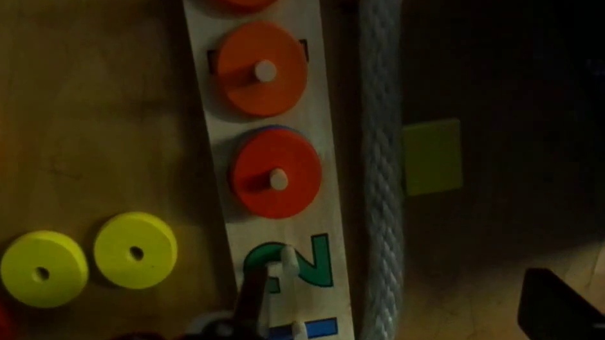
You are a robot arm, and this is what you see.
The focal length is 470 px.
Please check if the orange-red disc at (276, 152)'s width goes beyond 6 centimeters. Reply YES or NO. NO
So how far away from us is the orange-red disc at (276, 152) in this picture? 18.7 centimeters
